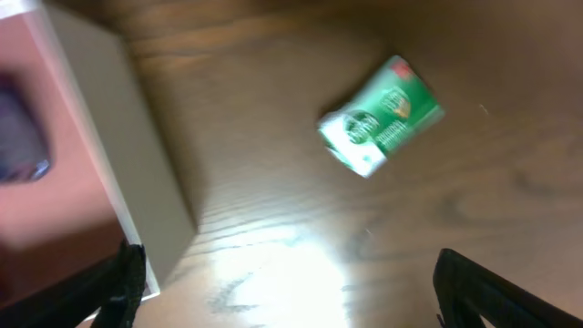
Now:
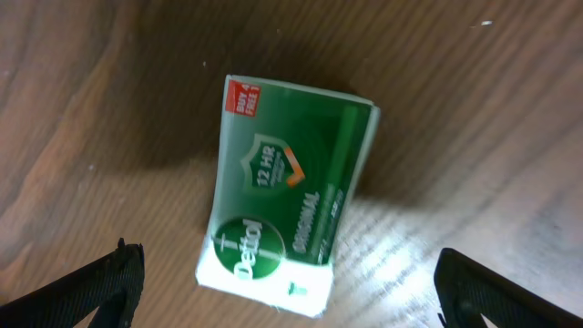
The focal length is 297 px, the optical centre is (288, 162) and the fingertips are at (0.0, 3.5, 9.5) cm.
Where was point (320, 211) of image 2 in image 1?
[399, 131]
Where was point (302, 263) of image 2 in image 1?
[378, 148]
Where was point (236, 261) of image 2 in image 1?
[349, 129]
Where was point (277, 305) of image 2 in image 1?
[348, 163]
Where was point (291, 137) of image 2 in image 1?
[411, 97]
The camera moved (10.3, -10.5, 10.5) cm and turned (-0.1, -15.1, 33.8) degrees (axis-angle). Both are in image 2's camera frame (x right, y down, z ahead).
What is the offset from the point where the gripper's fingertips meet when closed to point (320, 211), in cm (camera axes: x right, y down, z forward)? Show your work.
Match in image 1: (399, 131)
Lens distortion: small
Corrected for the turn = (399, 131) rotated by (0.1, 15.1, -33.8) degrees = (452, 38)
Shift in y = 38 − 211 = -173 px
Pixels from centre = 38 − 162 = -124 px
Depth = (focal length × move down − pixels from centre × move ahead) / shift = (297 × (-10.5) − (-124) × 10.5) / (-173) = (-3118.5 − (-1302)) / (-173) = -1816.5 / (-173) = 10.5 cm
Right of the camera = (x − centre x) × depth / focal length = (320 − 288) × 10.5 / 297 = 1.1 cm
Down from the camera = (y − centre y) × depth / focal length = (211 − 162) × 10.5 / 297 = 1.7 cm
From the fingertips = (right, down, depth) − fingertips = (1.1, 1.7, 10.5) − (0.0, 3.5, 9.5) = (1.1, -1.8, 1.0) cm
Between the fingers? no
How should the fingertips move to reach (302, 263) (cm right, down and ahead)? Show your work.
Match in image 1: (378, 148)
Lens distortion: small
Corrected for the turn = (378, 148) rotated by (0.1, 15.1, -33.8) degrees = (441, 68)
Shift in y = 68 − 263 = -195 px
Pixels from centre = 68 − 162 = -94 px
Depth = (focal length × move down − pixels from centre × move ahead) / shift = (297 × (-10.5) − (-94) × 10.5) / (-195) = (-3118.5 − (-987)) / (-195) = -2131.5 / (-195) = 10.9 cm
Right of the camera = (x − centre x) × depth / focal length = (302 − 288) × 10.9 / 297 = 0.5 cm
Down from the camera = (y − centre y) × depth / focal length = (263 − 162) × 10.9 / 297 = 3.7 cm
From the fingertips = (right, down, depth) − fingertips = (0.5, 3.7, 10.9) − (0.0, 3.5, 9.5) = (0.5, 0.2, 1.4) cm
Between the fingers? maybe
